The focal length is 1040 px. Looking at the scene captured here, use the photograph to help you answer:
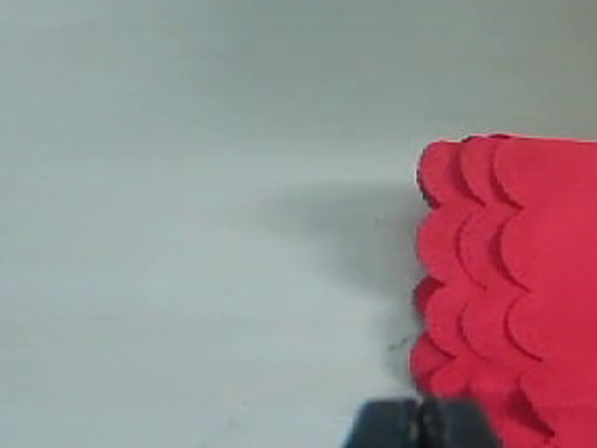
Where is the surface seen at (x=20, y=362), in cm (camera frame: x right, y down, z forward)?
(-9.8, 4.9, 38.9)

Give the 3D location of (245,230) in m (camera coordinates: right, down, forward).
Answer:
(-0.022, 0.003, 0.443)

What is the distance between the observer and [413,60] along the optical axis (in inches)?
21.76

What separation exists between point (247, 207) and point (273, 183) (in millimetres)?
20

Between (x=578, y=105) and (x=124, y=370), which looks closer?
(x=124, y=370)

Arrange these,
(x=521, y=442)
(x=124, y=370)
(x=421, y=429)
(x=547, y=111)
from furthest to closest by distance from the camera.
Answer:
(x=547, y=111) → (x=124, y=370) → (x=521, y=442) → (x=421, y=429)

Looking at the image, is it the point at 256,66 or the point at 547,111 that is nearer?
the point at 547,111

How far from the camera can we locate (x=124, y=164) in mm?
489

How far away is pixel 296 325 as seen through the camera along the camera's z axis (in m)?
0.39

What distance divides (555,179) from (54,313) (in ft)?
0.66

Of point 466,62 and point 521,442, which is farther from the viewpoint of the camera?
point 466,62

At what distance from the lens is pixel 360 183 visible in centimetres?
46.5

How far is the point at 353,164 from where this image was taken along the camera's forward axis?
0.48 meters

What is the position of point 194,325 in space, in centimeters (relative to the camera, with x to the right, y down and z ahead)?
(-3.8, 3.8, 39.8)

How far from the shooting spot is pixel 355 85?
0.54 m

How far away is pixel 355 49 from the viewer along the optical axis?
1.862 feet

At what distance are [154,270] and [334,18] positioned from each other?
0.23 meters

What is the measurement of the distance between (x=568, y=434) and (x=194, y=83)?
29.2 centimetres

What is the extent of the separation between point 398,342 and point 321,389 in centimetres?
3.5

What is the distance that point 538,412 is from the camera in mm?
338

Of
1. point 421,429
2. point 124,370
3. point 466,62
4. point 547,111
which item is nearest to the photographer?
point 421,429

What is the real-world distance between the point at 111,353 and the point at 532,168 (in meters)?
0.18

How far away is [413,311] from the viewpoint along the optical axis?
0.40m
